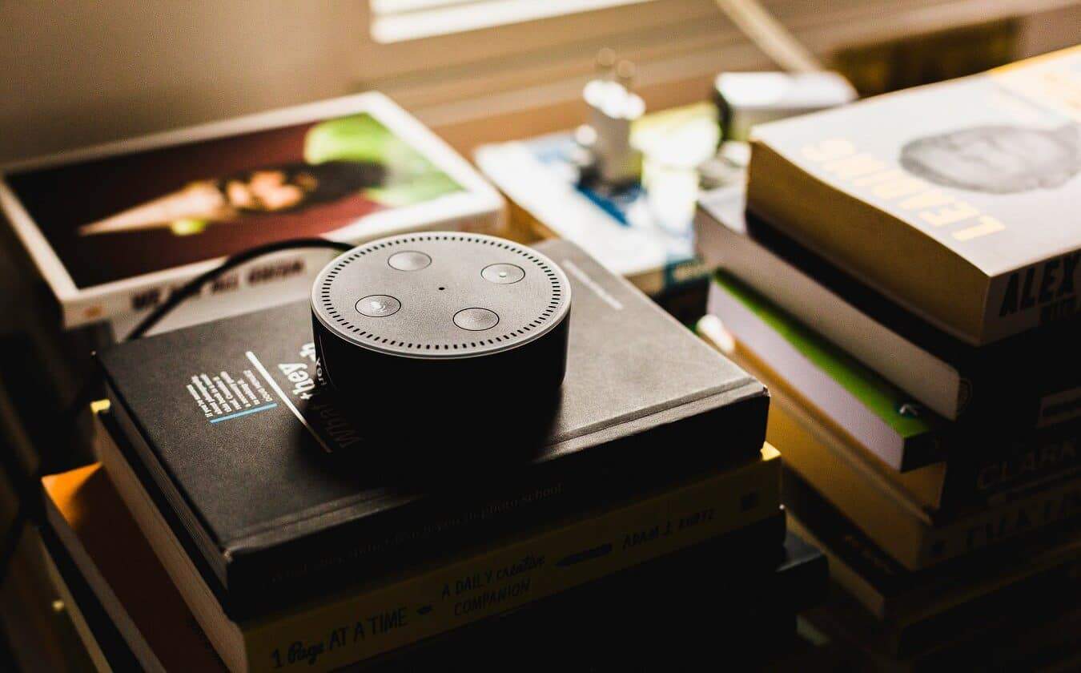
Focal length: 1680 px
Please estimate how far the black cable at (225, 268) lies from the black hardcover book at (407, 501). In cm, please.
18.2 centimetres.
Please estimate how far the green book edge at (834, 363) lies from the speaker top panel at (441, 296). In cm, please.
16.6 centimetres.
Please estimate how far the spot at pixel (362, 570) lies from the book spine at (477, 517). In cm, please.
3.9 centimetres.
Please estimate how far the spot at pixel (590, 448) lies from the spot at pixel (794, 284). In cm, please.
15.0 centimetres.
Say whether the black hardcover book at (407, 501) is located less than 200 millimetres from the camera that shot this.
No.
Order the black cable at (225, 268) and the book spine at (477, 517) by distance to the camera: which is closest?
The book spine.
